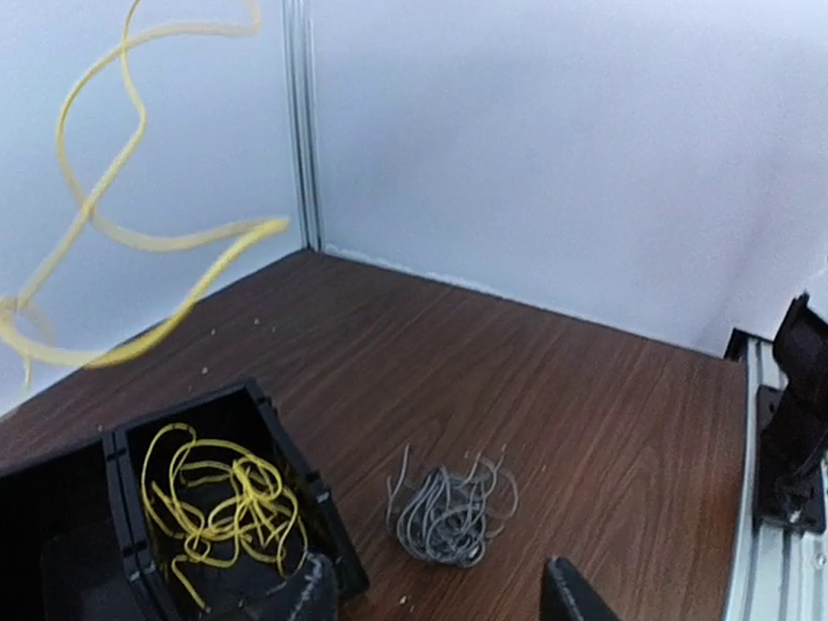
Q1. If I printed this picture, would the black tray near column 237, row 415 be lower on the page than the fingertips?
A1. no

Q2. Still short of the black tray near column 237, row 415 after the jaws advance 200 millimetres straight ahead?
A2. yes

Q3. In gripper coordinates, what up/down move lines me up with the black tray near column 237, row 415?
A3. down by 4.9 inches

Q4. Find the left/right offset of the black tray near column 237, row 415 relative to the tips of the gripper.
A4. left by 6.2 inches

